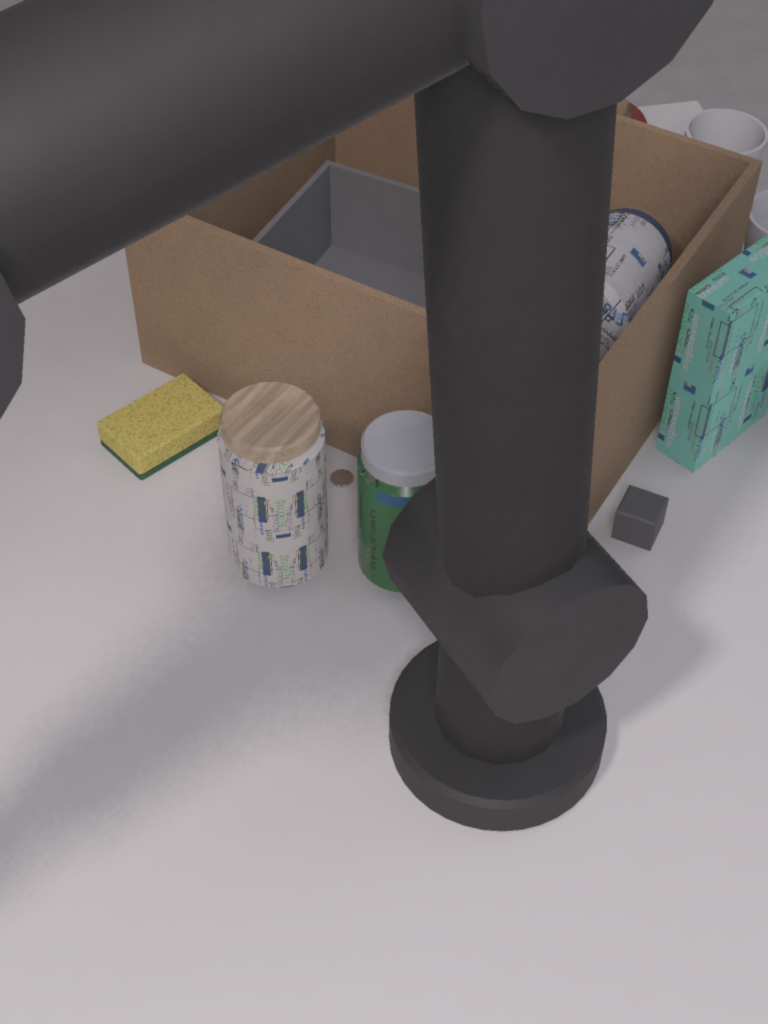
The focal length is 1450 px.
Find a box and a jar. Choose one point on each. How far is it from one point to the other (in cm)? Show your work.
Box: at (719, 361), depth: about 105.3 cm
Jar: at (274, 483), depth: about 97.0 cm
Gap in the image plane: about 32.9 cm
Depth gap = 105.3 - 97.0 = 8.3 cm
Straight-line distance = sqrt(gap in the image plane^2 + depth gap^2) = sqrt(32.9^2 + 8.3^2) = 33.9 cm
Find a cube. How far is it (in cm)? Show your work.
Pixel: (639, 517)
Edges: (630, 543), (648, 491)
Span in the image = sqrt((648 - 630)^2 + (543 - 491)^2) = 55 px
True span: about 4.1 cm
Distance = focal length * true span / span in the image = 1450 * 4.1 / 55 = 108.1 cm
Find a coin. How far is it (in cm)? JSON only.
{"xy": [342, 478], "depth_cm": 113.1}
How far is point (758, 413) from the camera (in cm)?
117.1
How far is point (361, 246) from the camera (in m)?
1.31
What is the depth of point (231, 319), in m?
1.12
